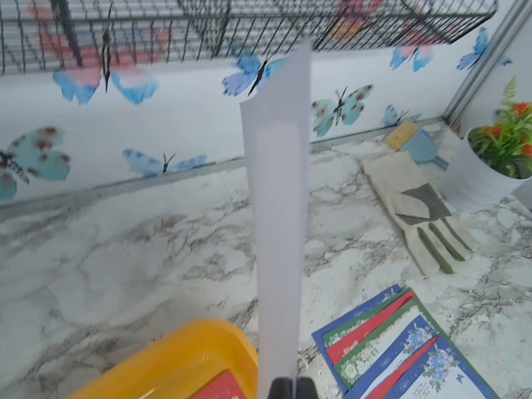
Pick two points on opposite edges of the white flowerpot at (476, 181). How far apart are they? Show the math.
Real size ≈ 10.2 cm
Edge pixels: (456, 208), (489, 166)
Apparent size = √((489 - 456)² + (208 - 166)²) = 53 px
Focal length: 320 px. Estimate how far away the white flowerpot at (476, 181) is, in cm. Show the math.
Depth = focal length · real size / apparent size = 320 · 10.2 / 53 = 61.6 cm
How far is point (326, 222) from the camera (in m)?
0.558
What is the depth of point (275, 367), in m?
0.094
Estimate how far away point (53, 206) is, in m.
0.469
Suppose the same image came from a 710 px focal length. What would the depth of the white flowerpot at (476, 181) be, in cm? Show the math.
Depth = focal length · real size / apparent size = 710 · 10.2 / 53 = 136.6 cm
